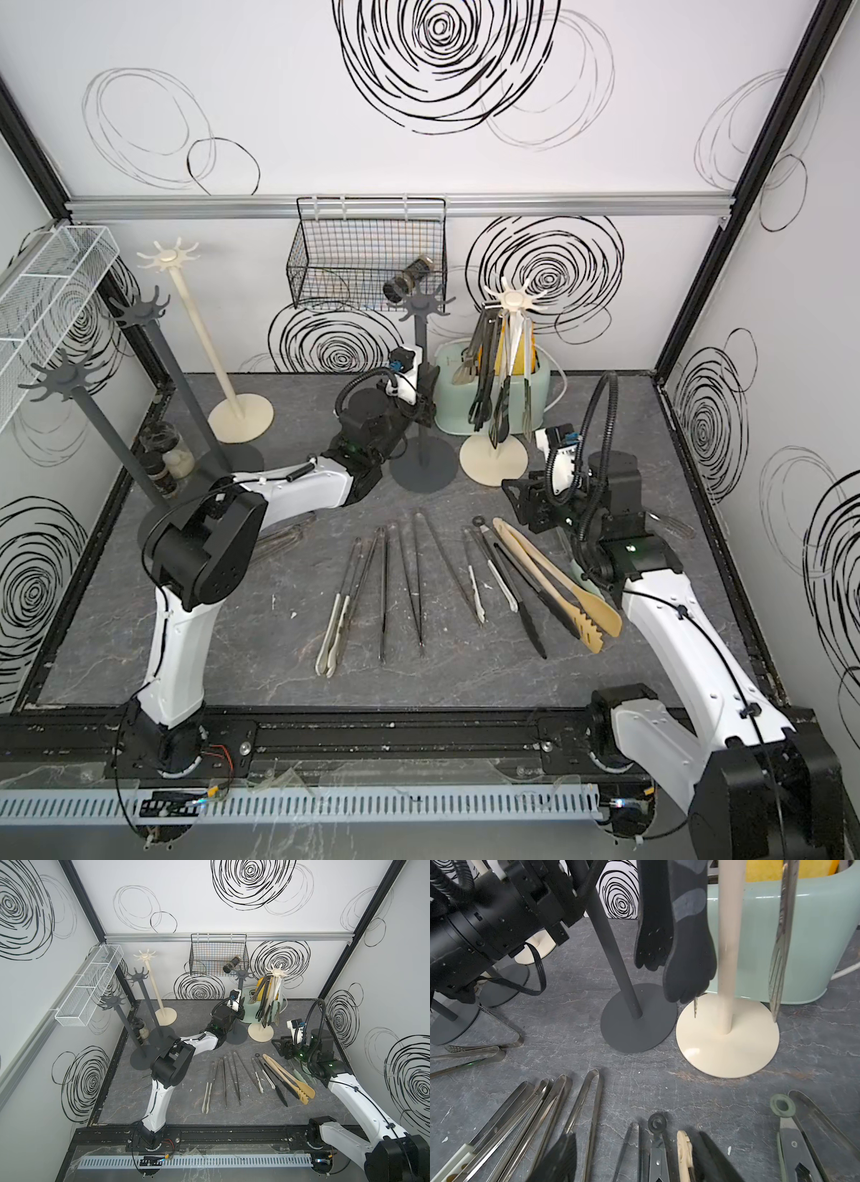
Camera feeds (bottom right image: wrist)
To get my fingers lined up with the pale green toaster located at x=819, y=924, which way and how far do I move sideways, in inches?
right 7.3 inches

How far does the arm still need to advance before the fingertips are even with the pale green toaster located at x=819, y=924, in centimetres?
17.5 centimetres

